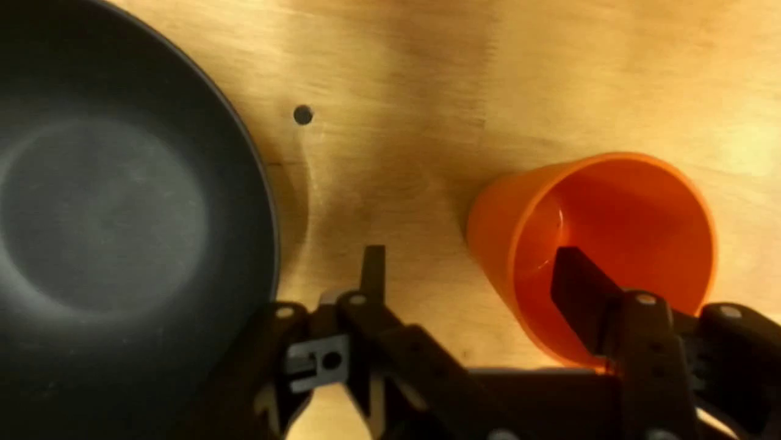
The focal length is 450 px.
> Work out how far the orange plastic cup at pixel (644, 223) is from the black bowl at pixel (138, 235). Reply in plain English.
Around 8.8 in, point to point.
